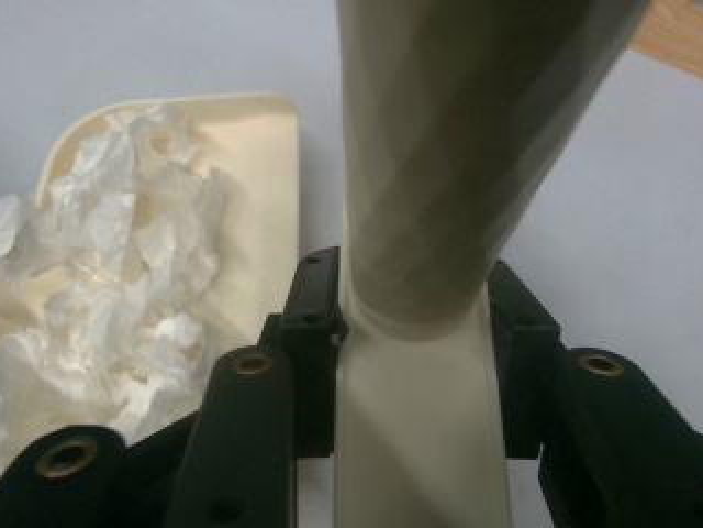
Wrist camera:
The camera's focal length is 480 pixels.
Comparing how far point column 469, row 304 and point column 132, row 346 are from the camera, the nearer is point column 469, row 304.
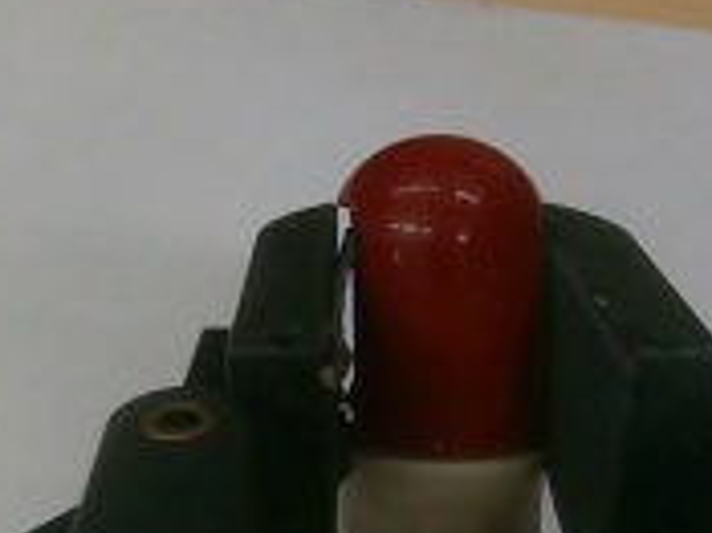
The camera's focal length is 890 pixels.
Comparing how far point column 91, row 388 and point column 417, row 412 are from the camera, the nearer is point column 417, row 412.
